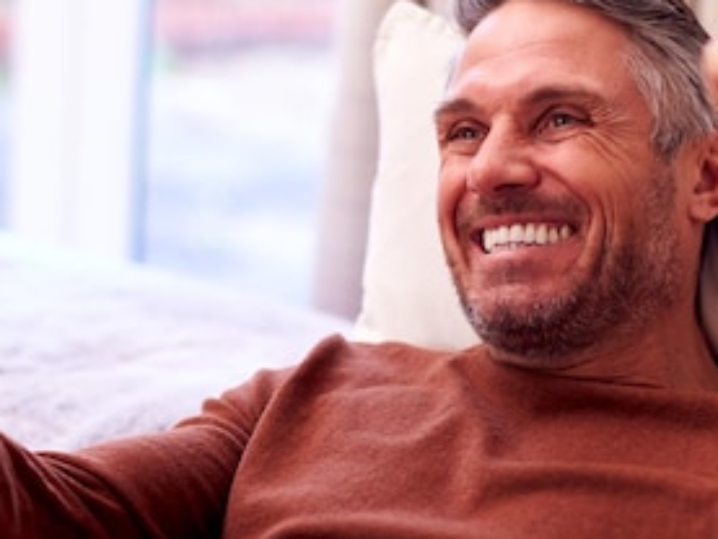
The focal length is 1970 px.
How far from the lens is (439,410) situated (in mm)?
1591

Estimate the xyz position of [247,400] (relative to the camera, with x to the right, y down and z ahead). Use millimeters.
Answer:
(-96, 112, 1695)

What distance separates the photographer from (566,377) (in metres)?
1.60

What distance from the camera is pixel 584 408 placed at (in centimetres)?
155

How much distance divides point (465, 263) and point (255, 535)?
298mm

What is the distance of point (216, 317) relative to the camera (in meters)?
2.31

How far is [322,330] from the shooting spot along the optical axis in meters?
2.34

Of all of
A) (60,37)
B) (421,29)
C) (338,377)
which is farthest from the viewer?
(60,37)

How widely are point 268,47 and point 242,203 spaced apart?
34cm

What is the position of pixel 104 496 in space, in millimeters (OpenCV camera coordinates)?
(-199, 178, 1551)

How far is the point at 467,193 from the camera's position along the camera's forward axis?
5.49 feet

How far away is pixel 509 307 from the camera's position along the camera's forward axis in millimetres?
1605

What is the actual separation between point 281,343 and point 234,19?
1.89m

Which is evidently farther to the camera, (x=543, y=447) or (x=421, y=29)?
(x=421, y=29)

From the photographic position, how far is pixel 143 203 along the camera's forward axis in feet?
13.2

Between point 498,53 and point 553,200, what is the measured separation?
0.15m

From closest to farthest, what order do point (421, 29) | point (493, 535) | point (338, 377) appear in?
1. point (493, 535)
2. point (338, 377)
3. point (421, 29)

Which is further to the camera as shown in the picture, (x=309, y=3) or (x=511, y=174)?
(x=309, y=3)

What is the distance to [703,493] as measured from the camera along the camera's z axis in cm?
141

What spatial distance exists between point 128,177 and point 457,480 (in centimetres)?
251

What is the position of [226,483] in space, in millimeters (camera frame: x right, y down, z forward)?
(-110, 178, 1640)

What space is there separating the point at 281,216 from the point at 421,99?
7.20ft

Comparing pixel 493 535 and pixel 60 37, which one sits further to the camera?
pixel 60 37
